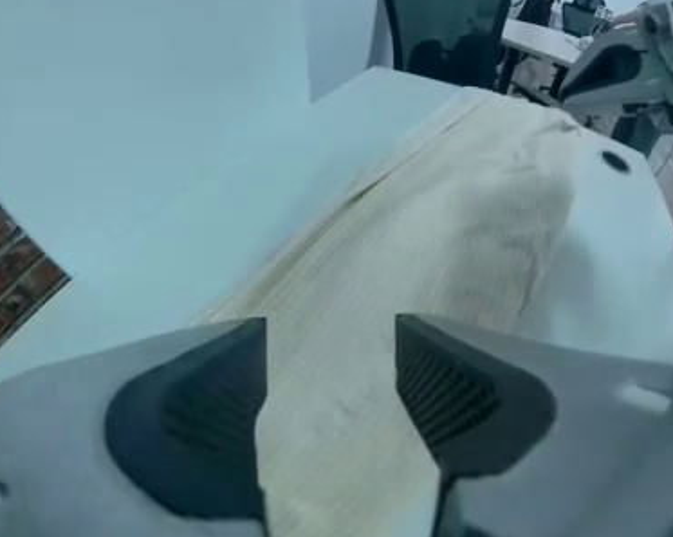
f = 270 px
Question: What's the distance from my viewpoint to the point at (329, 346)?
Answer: ~203 millimetres

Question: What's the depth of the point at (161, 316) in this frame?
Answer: ~218 millimetres

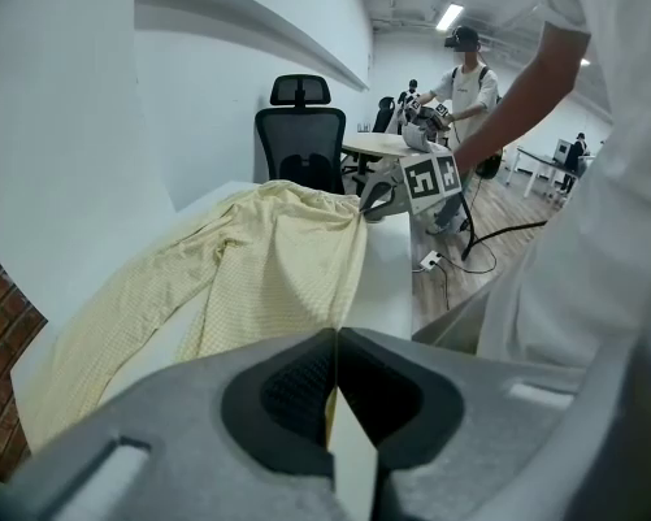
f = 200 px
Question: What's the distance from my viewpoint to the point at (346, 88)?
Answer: ~2284 millimetres

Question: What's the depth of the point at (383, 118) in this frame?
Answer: ~1905 millimetres

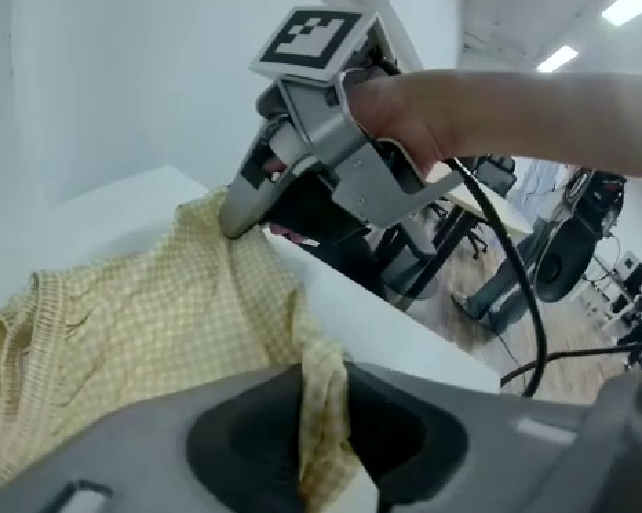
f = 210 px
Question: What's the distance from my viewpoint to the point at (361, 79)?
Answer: ~100 millimetres

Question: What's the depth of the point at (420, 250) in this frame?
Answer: ~536 millimetres

